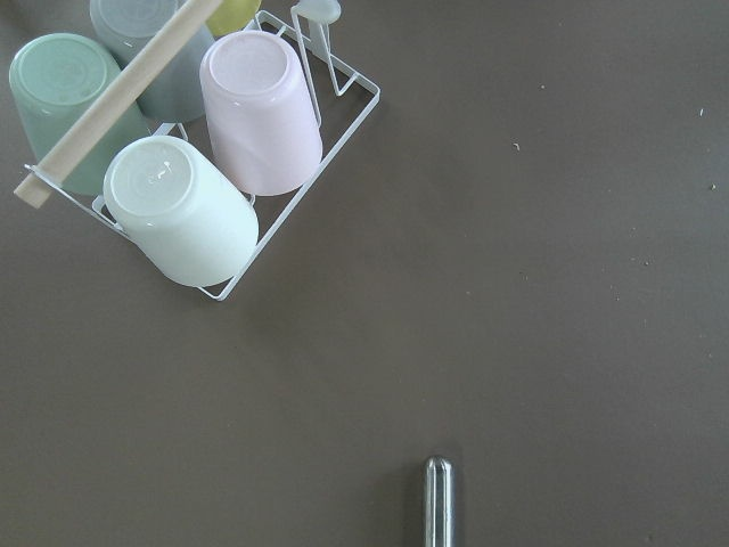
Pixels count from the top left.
> Length of the straight line joining pixel (403, 245) and pixel (524, 290)? Give it in inches. Digits only.
4.2
> Length of the straight line joining pixel (507, 449) and pixel (34, 282)? Give it in inches. Digits only.
15.9
> Length of the straight line joining pixel (63, 465) and pixel (410, 501)? Give it in inches. Digits only.
10.6
> camera to pixel (63, 465) distance pls
Give it in inches. Digits only.
16.0
